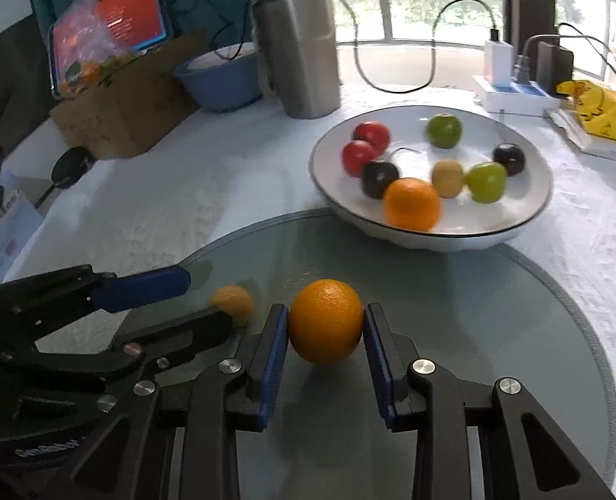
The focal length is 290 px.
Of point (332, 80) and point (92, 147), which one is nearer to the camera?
point (332, 80)

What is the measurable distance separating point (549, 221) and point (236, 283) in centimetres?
22.2

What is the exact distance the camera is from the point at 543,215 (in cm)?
15.8

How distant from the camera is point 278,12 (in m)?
0.218

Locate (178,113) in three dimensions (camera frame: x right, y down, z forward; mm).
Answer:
(-213, -216, 399)

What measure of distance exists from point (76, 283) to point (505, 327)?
231mm

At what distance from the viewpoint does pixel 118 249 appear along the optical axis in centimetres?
23.3

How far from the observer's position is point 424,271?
6.13 inches

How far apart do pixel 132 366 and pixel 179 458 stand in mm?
74

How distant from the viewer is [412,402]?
2.67 inches

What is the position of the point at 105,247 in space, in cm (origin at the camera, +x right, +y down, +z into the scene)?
(-20.4, 0.0, 24.0)

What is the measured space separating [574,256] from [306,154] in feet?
0.797

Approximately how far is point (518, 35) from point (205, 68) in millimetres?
449

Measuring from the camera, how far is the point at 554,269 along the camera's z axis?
5.16 inches

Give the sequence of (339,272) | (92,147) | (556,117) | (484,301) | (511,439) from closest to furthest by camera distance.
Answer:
1. (511,439)
2. (484,301)
3. (339,272)
4. (556,117)
5. (92,147)

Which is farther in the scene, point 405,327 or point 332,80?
point 332,80

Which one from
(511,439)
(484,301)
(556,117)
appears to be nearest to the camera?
(511,439)

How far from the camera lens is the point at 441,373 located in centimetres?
7.2

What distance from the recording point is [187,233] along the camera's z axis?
0.225 m

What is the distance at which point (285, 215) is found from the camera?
0.694ft

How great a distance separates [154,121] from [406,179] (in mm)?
382

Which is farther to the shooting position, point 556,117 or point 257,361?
point 556,117

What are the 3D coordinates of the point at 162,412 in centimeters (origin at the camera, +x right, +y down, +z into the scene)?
(-4.1, 4.6, 6.5)
